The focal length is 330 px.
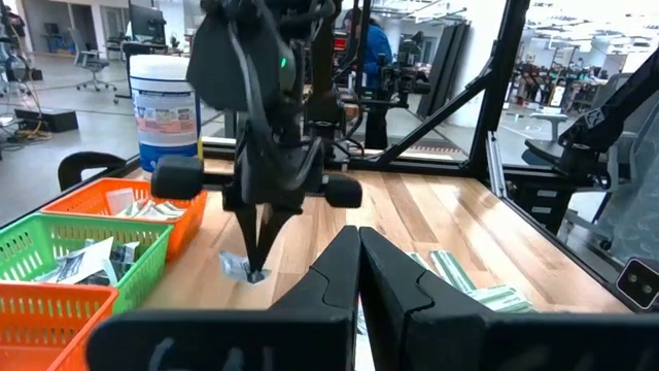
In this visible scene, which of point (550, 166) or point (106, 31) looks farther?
point (106, 31)

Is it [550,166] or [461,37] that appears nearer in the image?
[550,166]

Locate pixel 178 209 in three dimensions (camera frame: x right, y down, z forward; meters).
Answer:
(-0.213, 0.029, 0.461)

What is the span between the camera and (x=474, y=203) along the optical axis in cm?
63.5

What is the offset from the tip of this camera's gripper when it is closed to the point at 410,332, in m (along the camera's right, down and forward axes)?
(0.004, 0.006, -0.051)

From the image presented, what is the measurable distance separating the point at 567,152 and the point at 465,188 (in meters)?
0.235

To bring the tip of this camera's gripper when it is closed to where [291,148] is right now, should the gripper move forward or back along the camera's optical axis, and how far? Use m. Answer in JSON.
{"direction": "forward", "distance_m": 0.146}

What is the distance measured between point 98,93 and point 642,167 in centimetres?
616.5

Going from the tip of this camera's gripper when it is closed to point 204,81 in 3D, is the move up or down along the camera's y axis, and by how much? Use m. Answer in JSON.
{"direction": "up", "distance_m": 0.088}

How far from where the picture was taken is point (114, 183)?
1.545 feet

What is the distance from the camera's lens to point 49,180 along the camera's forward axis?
2435 millimetres

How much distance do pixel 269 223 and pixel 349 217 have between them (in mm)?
254

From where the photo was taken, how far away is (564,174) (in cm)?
71.8

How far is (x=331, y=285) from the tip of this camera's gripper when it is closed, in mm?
44

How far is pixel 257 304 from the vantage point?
34.1 centimetres

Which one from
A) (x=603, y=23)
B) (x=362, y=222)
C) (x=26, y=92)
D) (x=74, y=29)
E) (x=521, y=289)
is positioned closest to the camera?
(x=521, y=289)

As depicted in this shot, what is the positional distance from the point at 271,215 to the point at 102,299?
0.144 m

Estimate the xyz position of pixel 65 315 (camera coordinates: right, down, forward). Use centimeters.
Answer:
(-21.1, 10.0, 26.1)

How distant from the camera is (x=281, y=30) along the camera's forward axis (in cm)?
25.3

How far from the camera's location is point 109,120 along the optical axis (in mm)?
4215

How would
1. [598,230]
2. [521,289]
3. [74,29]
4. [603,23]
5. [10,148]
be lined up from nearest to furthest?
[521,289], [598,230], [10,148], [603,23], [74,29]

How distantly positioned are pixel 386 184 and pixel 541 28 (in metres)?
4.095

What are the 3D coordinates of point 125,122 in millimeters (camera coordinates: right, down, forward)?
(-2617, -845, 4175)

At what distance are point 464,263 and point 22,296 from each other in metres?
0.459

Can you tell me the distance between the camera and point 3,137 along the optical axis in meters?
3.193

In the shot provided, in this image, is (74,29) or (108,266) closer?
(108,266)

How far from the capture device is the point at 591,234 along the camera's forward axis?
2.110m
